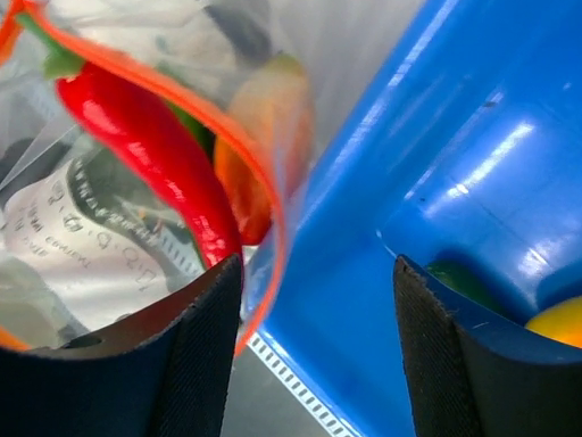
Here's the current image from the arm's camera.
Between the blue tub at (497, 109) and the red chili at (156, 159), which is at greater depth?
The blue tub.
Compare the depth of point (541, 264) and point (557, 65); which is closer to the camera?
Point (557, 65).
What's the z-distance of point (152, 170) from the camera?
0.170 m.
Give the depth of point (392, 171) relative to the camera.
0.274 m.
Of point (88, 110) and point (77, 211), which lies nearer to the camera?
Point (88, 110).
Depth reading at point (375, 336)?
0.317 m.
